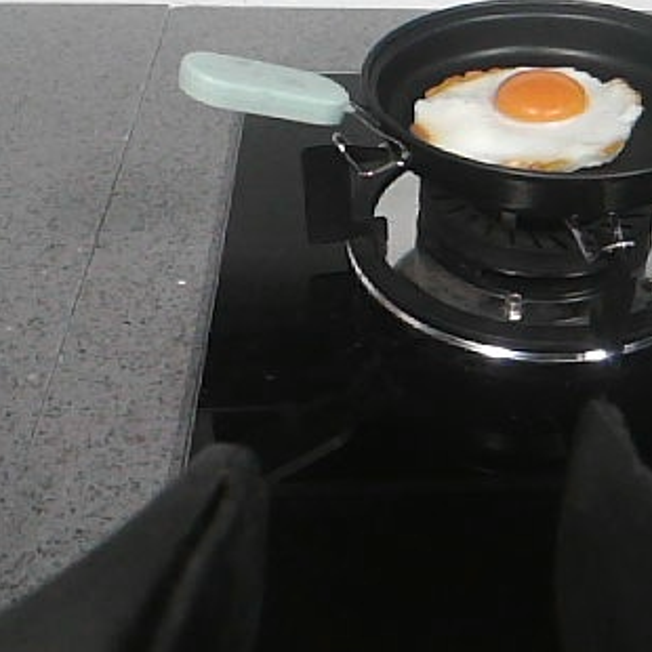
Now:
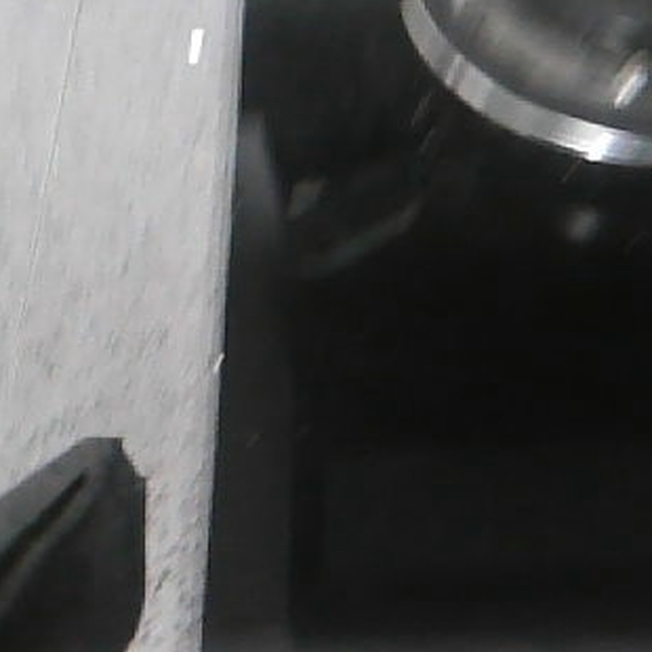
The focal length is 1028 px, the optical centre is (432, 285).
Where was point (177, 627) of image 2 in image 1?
out of view
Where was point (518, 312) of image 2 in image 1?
[425, 466]
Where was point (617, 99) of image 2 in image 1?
[509, 314]
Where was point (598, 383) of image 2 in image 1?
[487, 517]
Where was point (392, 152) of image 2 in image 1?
[331, 353]
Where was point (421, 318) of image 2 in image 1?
[347, 470]
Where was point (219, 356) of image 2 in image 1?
hidden
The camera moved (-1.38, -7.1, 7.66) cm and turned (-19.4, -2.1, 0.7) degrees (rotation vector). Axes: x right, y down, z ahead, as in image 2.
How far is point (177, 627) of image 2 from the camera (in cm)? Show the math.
Match in image 1: out of view, so can't triangulate
Estimated depth ≈ 26.4 cm
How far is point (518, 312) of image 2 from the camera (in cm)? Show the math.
Match in image 1: (425, 466)
Lens distortion: small
With the camera's turn undone = (425, 466) rotated by (19.4, 2.1, -0.7) degrees = (463, 114)
Parallax in y = 114 − 312 = -198 px
Pixels from centre = 114 − 285 = -171 px
Depth = (focal length × move down − pixels from centre × move ahead) ÷ parallax = (1028 × (-7.1) − (-171) × 7.66) ÷ (-198) = (-7298.8 − (-1309.86)) ÷ (-198) = -5988.94 ÷ (-198) = 30.2 cm
